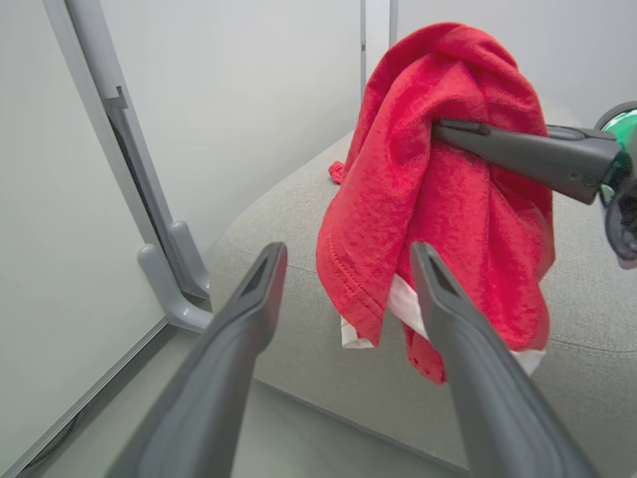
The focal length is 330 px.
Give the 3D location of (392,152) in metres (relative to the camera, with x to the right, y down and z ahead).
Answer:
(0.036, -0.043, 0.156)

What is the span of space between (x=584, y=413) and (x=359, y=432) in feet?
1.21

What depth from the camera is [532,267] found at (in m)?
0.14

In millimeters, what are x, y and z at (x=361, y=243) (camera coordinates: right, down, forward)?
(21, 2, 159)

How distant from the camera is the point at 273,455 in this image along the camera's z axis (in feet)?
1.74

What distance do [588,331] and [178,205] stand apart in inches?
27.10

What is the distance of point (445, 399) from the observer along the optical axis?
0.32m

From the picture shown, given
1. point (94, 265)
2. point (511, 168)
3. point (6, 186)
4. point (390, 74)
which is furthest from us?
point (94, 265)

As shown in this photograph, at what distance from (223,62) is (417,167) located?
0.69m

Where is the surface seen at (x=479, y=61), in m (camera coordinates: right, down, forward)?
(0.075, -0.084, 0.141)

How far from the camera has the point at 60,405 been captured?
0.54m

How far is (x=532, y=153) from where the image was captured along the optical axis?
132 mm

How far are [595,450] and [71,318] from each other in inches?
27.07

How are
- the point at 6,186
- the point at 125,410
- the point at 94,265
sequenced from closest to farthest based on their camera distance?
the point at 6,186 < the point at 94,265 < the point at 125,410

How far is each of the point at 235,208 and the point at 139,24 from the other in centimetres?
41.7

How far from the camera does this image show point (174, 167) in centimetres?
65.7

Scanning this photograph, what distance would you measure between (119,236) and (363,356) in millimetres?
467

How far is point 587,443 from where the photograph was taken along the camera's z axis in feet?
0.85

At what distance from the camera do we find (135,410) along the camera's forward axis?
62.5cm

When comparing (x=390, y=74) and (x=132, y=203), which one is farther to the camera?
(x=132, y=203)

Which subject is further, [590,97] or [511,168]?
[590,97]

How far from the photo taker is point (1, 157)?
0.42m

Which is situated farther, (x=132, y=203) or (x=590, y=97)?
(x=590, y=97)
